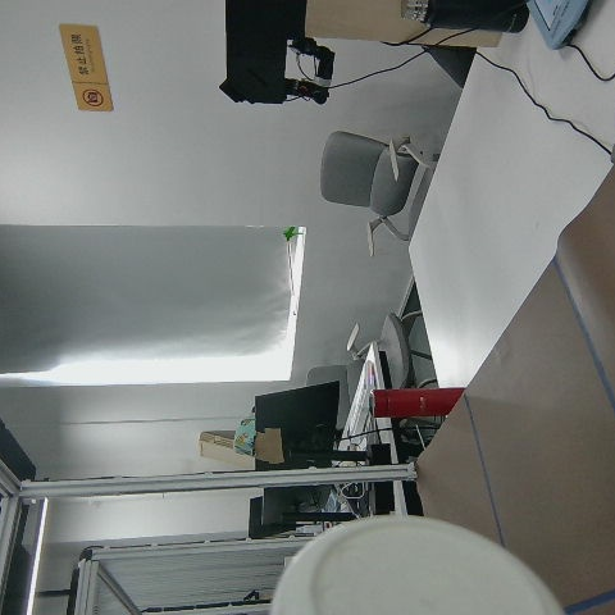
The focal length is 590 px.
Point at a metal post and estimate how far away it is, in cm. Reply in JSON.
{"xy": [89, 487], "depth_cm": 133.1}
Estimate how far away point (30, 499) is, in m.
1.32
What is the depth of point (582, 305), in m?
0.74
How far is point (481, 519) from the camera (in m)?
1.06
